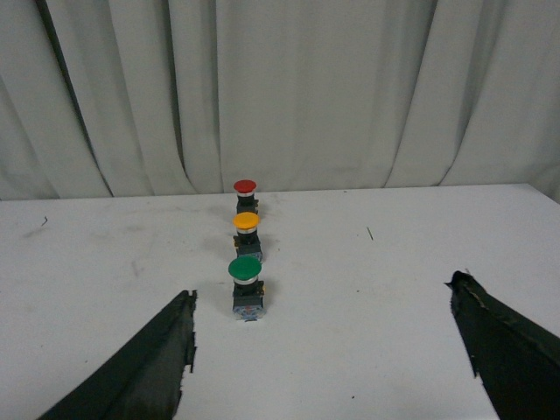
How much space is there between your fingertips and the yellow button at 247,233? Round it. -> 0.39 m
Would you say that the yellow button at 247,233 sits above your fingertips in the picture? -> yes
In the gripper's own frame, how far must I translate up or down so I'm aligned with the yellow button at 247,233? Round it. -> 0.20 m down
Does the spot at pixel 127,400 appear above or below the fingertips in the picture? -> below
